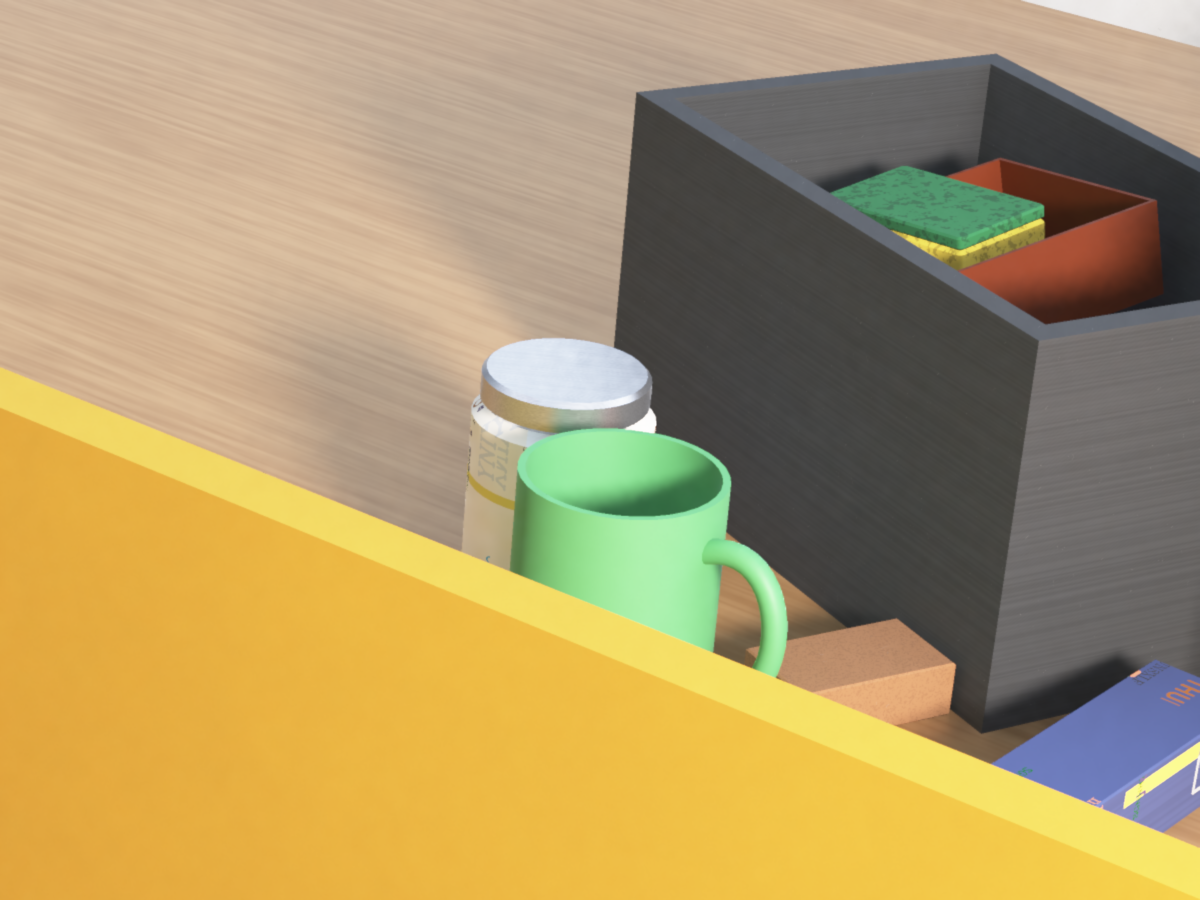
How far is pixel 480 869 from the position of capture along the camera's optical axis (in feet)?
2.806

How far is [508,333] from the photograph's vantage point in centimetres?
163.4

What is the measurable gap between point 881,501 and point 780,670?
0.095 metres

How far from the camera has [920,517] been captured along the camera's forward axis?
1312 millimetres

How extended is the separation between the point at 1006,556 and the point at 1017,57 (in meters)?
0.919

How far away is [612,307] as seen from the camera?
1677 mm

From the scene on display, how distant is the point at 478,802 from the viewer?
84.8cm

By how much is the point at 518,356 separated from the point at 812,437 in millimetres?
130

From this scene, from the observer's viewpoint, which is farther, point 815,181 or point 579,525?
point 815,181

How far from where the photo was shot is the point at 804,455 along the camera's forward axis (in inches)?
54.37

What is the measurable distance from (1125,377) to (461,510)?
0.328m

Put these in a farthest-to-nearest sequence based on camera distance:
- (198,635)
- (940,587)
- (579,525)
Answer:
1. (940,587)
2. (579,525)
3. (198,635)

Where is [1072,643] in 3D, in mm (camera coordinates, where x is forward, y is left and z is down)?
(1303, -189, 77)

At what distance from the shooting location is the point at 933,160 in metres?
1.545

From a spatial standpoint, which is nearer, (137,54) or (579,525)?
(579,525)

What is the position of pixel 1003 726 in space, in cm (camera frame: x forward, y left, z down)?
(130.2, -16.1, 11.0)

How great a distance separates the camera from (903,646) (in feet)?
4.294

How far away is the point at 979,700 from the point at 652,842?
498 mm

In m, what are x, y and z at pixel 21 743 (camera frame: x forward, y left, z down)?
(0.951, 0.169, 0.086)

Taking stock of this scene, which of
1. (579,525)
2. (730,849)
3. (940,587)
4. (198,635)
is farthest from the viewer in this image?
(940,587)

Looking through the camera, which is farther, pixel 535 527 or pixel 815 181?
pixel 815 181

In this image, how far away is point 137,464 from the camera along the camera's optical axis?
0.886 metres

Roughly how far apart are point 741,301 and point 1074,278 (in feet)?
0.469
